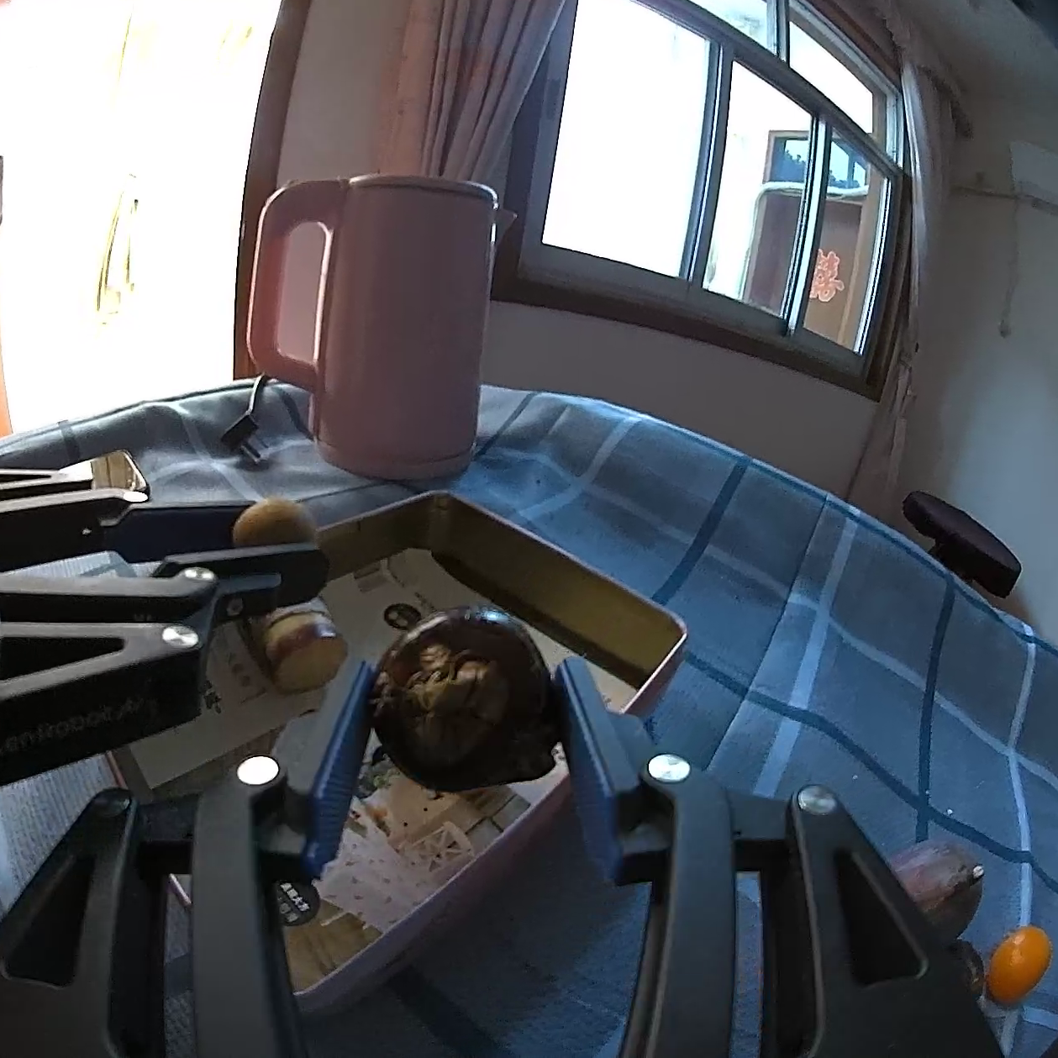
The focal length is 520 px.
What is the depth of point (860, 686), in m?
0.226
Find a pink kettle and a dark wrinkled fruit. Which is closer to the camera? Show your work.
Pink kettle: pixel (407, 266), depth ≈ 32.1 cm
Dark wrinkled fruit: pixel (463, 710), depth ≈ 9.8 cm
Compare the depths: 9.8 < 32.1
Closer to the camera: dark wrinkled fruit
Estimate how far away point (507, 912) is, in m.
0.130
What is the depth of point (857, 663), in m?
0.243
